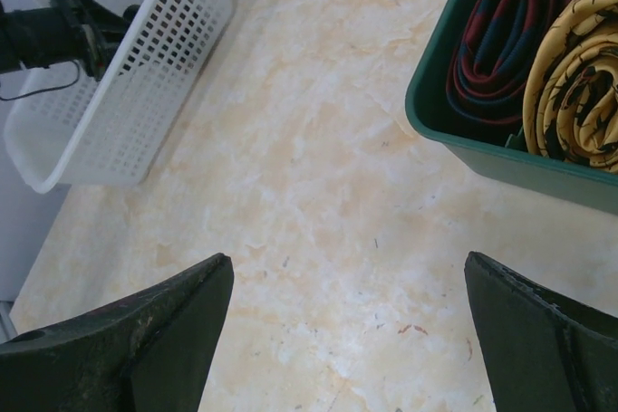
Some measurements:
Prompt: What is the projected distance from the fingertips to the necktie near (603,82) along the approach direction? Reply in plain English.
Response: I'd say 3.3 inches.

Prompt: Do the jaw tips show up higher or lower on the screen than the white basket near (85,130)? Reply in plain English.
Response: In the image, the jaw tips appear lower than the white basket near (85,130).

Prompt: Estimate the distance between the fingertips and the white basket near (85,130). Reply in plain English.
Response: Looks like 15.7 inches.

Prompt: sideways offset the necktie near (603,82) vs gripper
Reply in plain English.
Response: From here, 4.7 inches to the right.

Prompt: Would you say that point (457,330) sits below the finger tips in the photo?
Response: Yes.

